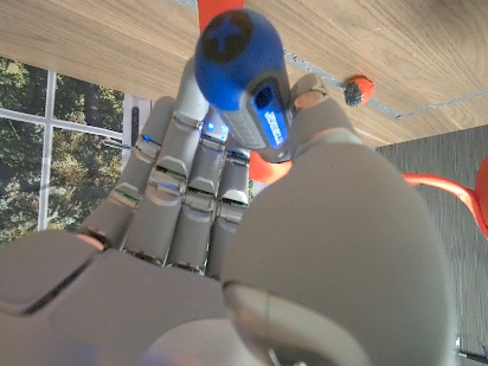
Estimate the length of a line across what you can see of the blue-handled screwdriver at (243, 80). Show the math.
Actual size: about 3.0 cm
Edges: (199, 88), (286, 74)
Apparent size = sqrt((286 - 199)^2 + (88 - 74)^2) = 88 px
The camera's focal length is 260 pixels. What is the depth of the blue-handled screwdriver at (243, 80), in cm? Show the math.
Distance = focal length * actual size / apparent size = 260 * 3.0 / 88 = 8.9 cm
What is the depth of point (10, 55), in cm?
39.7
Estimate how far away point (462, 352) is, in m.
1.532
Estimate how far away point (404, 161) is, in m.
1.809
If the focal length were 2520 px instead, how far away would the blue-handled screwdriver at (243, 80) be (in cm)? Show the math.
Distance = focal length * actual size / apparent size = 2520 * 3.0 / 88 = 85.9 cm
